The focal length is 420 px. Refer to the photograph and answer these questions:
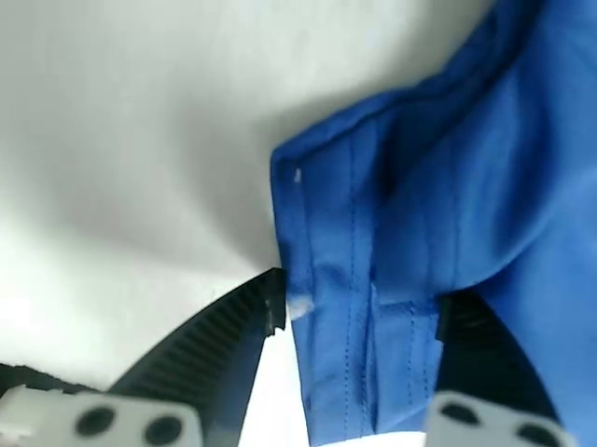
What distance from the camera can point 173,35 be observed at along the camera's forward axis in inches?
3.20

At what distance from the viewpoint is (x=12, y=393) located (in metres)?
0.146

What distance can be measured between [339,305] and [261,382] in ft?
0.151

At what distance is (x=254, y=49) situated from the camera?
0.265 feet

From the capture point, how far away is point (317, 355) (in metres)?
0.124

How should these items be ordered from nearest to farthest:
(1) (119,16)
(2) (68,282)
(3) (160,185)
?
1. (1) (119,16)
2. (3) (160,185)
3. (2) (68,282)

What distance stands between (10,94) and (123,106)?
0.086ft

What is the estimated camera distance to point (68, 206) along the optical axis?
10.9 cm

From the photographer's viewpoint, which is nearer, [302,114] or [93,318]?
[302,114]

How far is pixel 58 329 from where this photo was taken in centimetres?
13.7

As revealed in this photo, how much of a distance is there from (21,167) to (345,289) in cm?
8.7

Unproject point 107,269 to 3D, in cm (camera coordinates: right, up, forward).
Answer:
(-5.7, -1.3, 12.0)

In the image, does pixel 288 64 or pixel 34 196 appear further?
pixel 34 196

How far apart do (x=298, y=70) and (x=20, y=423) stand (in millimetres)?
146

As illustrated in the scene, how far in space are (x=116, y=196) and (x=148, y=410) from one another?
0.177 feet

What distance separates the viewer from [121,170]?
10.0 centimetres

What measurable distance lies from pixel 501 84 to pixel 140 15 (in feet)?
0.235

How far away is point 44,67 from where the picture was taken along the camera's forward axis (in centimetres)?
8.8

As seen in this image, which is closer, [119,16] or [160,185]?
[119,16]

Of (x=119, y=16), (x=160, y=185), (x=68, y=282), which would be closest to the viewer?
(x=119, y=16)

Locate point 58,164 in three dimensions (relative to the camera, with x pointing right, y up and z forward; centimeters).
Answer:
(-6.0, 1.4, 10.1)

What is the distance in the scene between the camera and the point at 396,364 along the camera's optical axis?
123 mm

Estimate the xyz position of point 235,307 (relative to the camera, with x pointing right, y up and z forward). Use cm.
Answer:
(-1.8, -2.1, 10.4)
